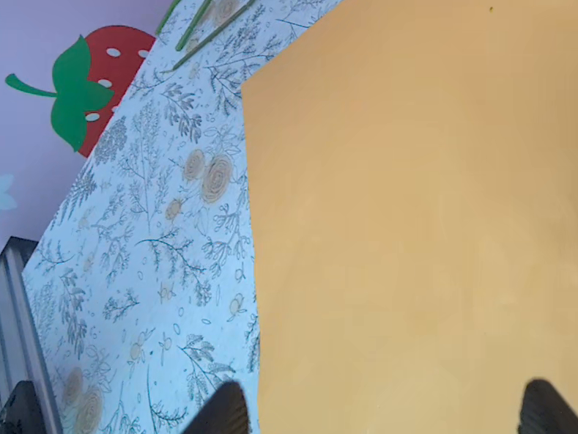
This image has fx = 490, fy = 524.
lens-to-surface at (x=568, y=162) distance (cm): 21.8
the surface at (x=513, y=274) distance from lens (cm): 22.8
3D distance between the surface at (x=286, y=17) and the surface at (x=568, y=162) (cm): 28.3
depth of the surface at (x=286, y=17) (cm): 42.2
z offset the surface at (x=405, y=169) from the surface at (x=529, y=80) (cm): 4.7
